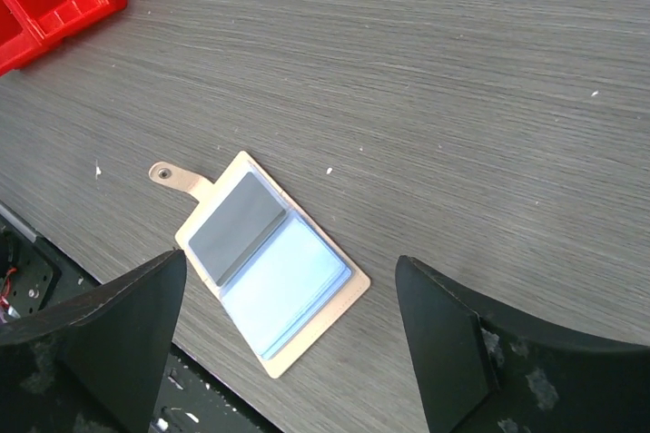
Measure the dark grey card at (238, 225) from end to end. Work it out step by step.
Real size ~ 8.4 cm
Endpoints: (202, 265), (269, 192)
Apparent size = sqrt((269 - 202)**2 + (265 - 192)**2) = 99 px
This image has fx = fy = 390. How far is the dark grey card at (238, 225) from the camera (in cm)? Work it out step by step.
Distance = focal length * real size / apparent size = 390 * 8.4 / 99 = 33.1 cm
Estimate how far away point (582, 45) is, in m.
0.240
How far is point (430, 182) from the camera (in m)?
0.268
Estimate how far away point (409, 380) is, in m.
0.252
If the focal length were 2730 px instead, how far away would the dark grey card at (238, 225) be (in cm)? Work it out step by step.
Distance = focal length * real size / apparent size = 2730 * 8.4 / 99 = 231.6 cm
